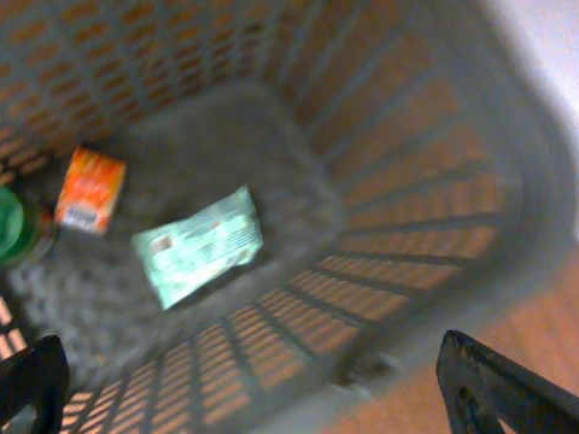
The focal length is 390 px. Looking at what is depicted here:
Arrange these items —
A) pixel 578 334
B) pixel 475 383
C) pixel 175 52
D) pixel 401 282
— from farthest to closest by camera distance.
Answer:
pixel 578 334 → pixel 175 52 → pixel 401 282 → pixel 475 383

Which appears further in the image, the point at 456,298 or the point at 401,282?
the point at 401,282

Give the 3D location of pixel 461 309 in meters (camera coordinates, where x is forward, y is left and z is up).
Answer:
(0.202, -0.085, -0.046)

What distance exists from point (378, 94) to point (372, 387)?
0.706 ft

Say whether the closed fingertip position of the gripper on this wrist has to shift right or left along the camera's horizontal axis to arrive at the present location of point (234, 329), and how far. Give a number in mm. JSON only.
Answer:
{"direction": "left", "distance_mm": 39}

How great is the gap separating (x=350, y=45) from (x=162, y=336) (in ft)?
1.076

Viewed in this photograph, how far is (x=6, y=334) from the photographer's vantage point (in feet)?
1.118

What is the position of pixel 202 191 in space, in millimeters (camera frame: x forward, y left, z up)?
(427, 97, 29)

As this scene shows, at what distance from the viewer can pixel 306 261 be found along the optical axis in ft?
1.436

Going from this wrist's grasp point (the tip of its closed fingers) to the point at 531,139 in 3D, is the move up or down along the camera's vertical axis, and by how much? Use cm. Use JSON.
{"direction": "up", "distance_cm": 7.5}

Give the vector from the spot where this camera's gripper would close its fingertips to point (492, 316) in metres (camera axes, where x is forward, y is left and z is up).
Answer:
(0.105, -0.109, -0.015)

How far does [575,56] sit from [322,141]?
31.3cm

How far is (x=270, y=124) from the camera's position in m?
0.451

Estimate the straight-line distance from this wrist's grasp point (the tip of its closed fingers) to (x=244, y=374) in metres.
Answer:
0.152

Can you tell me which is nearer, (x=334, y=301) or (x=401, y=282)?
(x=401, y=282)

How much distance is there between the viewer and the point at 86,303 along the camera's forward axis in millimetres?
389

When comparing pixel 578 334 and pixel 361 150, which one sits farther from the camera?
pixel 578 334

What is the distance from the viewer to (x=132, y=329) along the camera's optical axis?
39.4cm

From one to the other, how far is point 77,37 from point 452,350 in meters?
0.294

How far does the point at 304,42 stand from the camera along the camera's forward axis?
350mm

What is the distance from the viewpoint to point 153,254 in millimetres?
386

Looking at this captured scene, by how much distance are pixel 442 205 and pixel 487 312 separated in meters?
0.104

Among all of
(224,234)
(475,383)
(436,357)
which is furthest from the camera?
(224,234)

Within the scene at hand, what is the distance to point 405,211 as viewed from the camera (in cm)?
33.0

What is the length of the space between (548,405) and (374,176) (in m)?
0.309

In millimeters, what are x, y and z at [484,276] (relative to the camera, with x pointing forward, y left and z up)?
(212, -101, -31)

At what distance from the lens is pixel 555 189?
0.210 meters
